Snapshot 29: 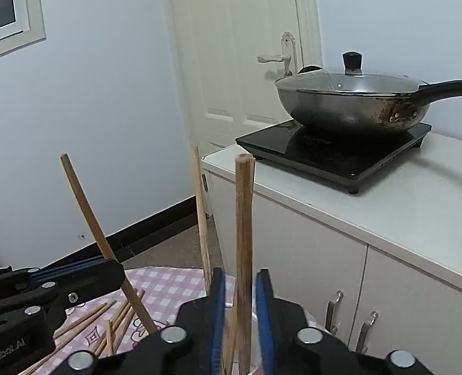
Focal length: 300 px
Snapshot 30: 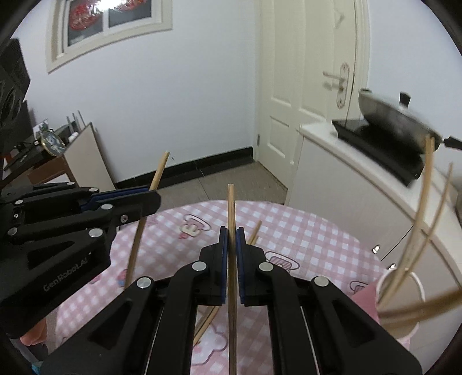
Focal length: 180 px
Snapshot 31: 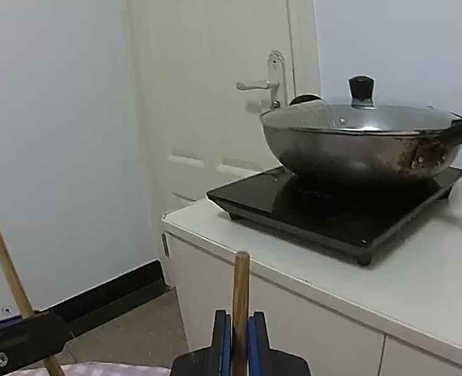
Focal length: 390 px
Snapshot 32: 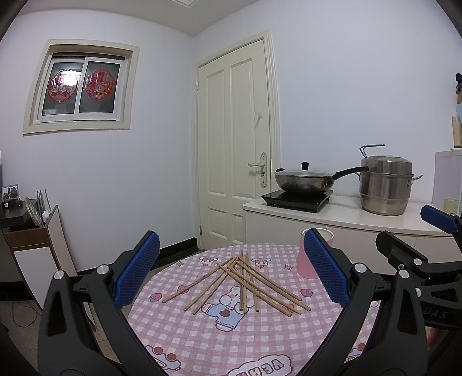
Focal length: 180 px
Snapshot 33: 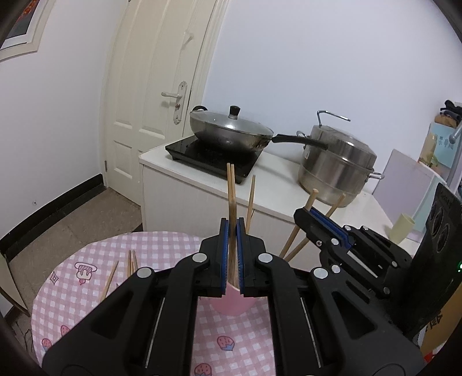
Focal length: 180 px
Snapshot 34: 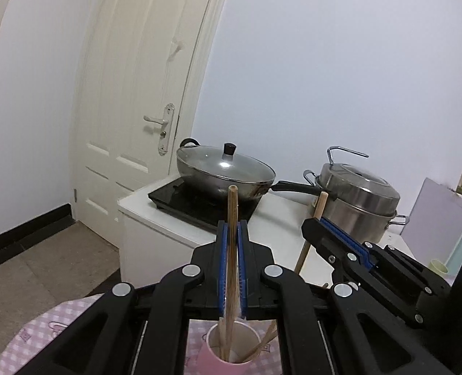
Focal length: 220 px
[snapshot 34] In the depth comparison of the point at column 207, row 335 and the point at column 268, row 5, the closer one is the point at column 207, row 335.
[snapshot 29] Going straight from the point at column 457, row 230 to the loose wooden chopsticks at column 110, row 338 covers 45.7 centimetres.
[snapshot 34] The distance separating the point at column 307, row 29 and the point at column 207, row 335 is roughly 99.0 centimetres.
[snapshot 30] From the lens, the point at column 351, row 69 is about 55.5 centimetres away.
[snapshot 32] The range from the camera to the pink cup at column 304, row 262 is 37.9 centimetres.
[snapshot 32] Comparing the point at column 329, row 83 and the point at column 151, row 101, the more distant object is the point at column 151, row 101.
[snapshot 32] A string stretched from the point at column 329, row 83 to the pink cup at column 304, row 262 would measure 105.6 centimetres.
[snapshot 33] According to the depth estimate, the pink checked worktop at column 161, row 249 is 33.3 centimetres from the camera.
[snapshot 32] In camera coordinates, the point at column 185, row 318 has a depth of 26.3 centimetres.
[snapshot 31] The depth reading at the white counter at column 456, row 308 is 31.3 centimetres.
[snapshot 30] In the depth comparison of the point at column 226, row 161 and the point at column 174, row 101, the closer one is the point at column 174, row 101.
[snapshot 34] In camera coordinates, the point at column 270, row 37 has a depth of 74.5 centimetres.
